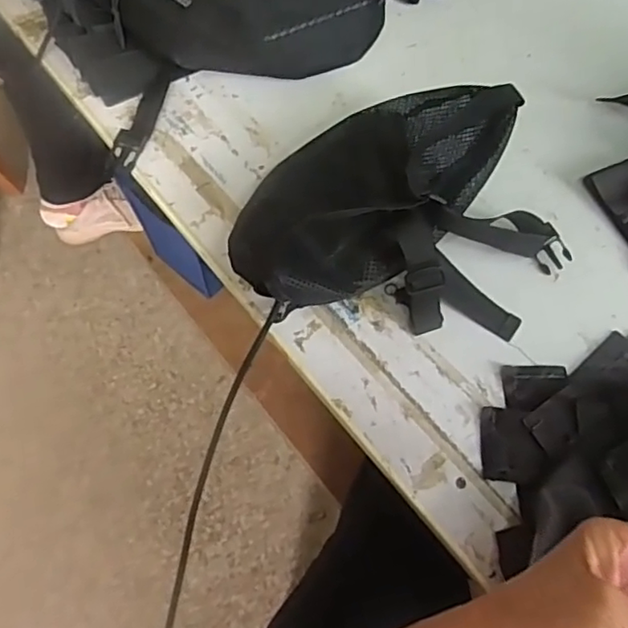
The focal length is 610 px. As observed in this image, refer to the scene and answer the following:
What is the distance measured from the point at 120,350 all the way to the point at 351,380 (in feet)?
2.98

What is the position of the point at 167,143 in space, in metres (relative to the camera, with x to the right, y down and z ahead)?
(-0.140, -0.168, 0.592)

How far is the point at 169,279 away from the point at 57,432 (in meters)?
0.38

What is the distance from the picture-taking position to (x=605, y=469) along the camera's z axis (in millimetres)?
439

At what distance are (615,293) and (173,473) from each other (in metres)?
0.92

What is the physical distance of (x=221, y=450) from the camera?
1.22 metres

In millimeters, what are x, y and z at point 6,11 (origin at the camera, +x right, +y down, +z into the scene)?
(-332, -332, 668)

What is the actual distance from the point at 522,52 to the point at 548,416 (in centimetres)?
41.0

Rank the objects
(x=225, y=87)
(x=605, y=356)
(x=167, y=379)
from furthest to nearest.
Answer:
(x=167, y=379) → (x=225, y=87) → (x=605, y=356)

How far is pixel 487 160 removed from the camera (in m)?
0.50

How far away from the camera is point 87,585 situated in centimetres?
112.3

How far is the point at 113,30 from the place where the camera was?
0.61 meters

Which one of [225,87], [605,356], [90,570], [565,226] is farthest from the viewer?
[90,570]

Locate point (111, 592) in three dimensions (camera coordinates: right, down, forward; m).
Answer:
(-0.332, 0.457, 1.117)

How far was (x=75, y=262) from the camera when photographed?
1399mm

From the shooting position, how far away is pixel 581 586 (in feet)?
0.93

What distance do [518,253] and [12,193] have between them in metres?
1.29

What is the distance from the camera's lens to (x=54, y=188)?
3.910 ft

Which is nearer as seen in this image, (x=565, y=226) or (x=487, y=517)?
(x=487, y=517)

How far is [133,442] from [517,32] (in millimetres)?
989

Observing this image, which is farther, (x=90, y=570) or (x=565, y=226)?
(x=90, y=570)

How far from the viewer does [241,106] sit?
2.007 feet

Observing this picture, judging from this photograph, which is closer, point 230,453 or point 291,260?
point 291,260
